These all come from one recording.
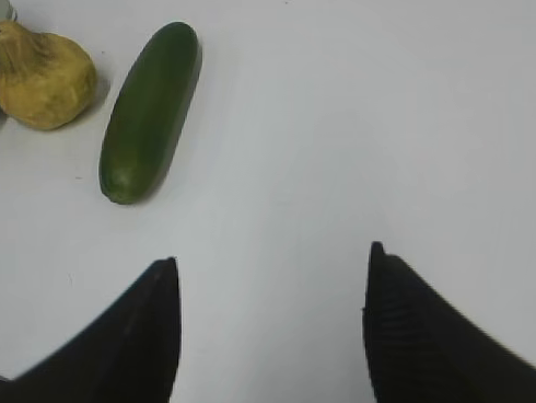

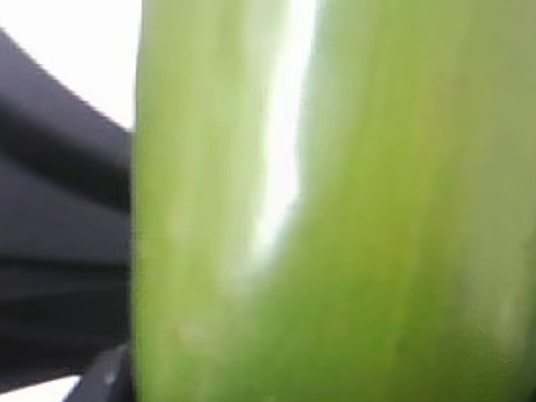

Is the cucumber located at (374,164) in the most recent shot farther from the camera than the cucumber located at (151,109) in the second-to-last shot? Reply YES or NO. NO
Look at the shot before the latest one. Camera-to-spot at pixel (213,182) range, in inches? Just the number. 16
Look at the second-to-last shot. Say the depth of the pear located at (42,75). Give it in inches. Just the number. 15
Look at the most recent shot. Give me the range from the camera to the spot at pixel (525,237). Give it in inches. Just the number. 3
